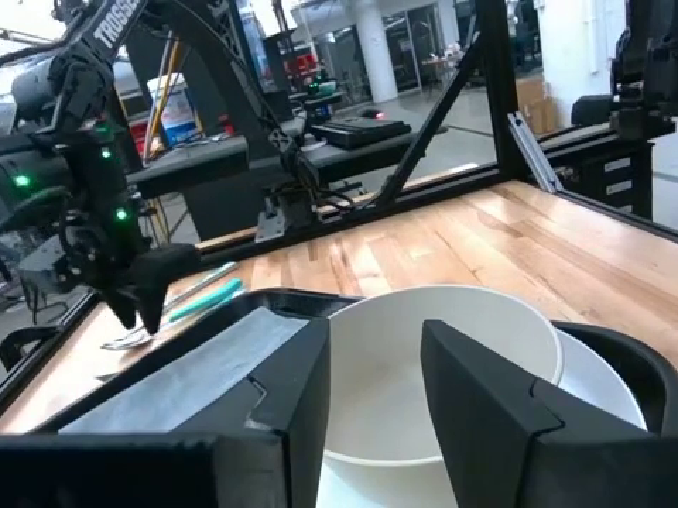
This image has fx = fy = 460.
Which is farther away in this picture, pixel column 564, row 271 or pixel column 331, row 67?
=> It would be pixel column 331, row 67.
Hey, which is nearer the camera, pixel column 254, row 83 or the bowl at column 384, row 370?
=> The nearer one is the bowl at column 384, row 370.
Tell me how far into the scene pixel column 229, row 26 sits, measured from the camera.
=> It's about 62.6cm away.
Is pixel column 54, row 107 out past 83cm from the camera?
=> Nope
